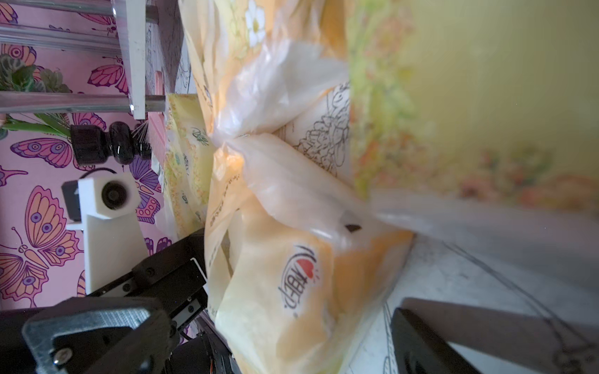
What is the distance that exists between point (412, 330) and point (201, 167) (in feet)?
0.611

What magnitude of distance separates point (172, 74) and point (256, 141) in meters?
0.365

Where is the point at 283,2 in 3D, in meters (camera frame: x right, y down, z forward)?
(-0.005, -0.047, 0.065)

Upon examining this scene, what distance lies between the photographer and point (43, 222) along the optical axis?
535 millimetres

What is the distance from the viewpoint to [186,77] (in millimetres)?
312

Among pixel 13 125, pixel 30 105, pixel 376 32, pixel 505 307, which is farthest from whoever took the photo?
pixel 13 125

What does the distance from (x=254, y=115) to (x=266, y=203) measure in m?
0.034

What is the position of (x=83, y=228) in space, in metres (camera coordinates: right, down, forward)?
(-0.156, 0.028, 0.157)

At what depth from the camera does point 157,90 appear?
465 mm

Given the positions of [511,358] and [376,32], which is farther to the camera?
[511,358]

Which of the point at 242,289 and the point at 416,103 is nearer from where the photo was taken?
the point at 416,103

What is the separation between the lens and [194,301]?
0.647ft

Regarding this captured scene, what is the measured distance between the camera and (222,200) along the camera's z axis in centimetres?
11.7

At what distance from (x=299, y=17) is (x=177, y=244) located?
0.674 feet

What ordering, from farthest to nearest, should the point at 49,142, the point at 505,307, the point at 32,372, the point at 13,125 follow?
the point at 49,142
the point at 13,125
the point at 32,372
the point at 505,307

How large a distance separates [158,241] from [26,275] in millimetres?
283

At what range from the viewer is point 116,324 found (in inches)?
4.45

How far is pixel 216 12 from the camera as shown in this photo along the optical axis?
102 millimetres

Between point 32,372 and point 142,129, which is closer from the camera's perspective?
point 32,372

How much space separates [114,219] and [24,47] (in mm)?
809

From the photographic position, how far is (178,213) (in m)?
0.279

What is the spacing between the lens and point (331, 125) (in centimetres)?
11.5

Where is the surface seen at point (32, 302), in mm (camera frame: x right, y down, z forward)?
(-629, 254, 501)
